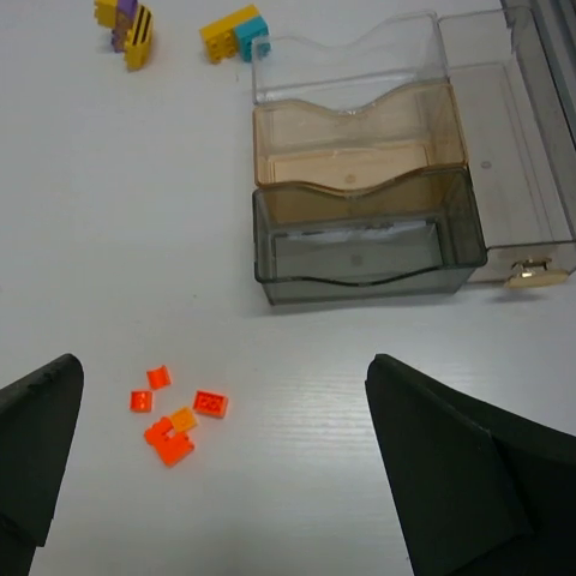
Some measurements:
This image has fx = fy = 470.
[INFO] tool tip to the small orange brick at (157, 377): 25.6 cm
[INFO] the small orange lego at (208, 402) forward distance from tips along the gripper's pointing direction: 10.2 cm
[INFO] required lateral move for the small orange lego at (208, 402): left
